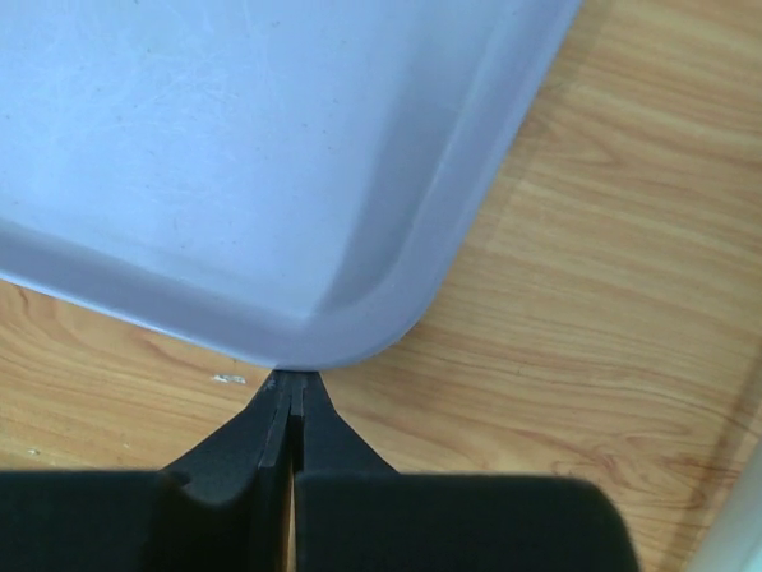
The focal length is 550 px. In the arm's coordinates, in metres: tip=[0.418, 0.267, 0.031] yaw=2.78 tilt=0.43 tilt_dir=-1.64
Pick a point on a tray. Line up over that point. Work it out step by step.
Tray: at (206, 162)
Where the gripper would land: (299, 366)
Offset right in the image ≈ -0.021 m
Offset up in the image ≈ 0.056 m
Image right, in the arm's axes = (cos(yaw), sin(yaw)) = (cos(2.78), sin(2.78)) = (-0.935, 0.354)
Image up, in the arm's axes = (-sin(yaw), cos(yaw)) = (-0.354, -0.935)
Move = offset right × image right + offset up × image up = -0.021 × (-0.935, 0.354) + 0.056 × (-0.354, -0.935) = (0.000, -0.060) m
New position = tip + move = (0.418, 0.267) + (0.000, -0.060) = (0.418, 0.207) m
Length of the move = √(0.000² + (-0.060)²) = 0.060 m
Lined up to begin with (within 0.02 m)? 0.060 ≥ 0.02, so no
